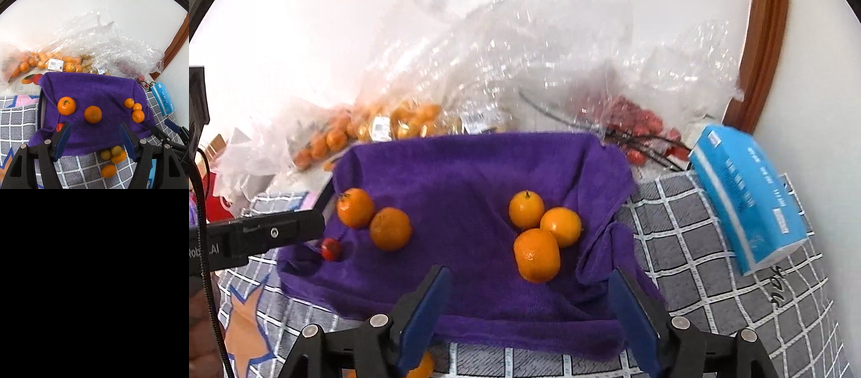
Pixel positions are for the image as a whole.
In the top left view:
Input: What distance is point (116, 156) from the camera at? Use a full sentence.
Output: From the look of it, point (116, 156) is 6.2 inches from the camera.
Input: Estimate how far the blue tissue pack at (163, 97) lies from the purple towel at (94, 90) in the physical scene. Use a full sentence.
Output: The real-world distance between the purple towel at (94, 90) and the blue tissue pack at (163, 97) is approximately 12.3 inches.
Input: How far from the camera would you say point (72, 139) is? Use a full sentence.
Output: Along the camera's viewing axis, point (72, 139) is 6.8 inches out.
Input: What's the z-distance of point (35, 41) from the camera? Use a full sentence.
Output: The distance from the camera to point (35, 41) comes out to 9.7 inches.
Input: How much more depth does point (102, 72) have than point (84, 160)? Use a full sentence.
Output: The front-to-back separation from point (84, 160) back to point (102, 72) is 5.9 inches.
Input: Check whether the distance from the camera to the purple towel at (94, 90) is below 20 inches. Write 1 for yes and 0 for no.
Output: 1
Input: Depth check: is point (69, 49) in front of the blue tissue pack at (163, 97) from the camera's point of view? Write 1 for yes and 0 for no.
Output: 1
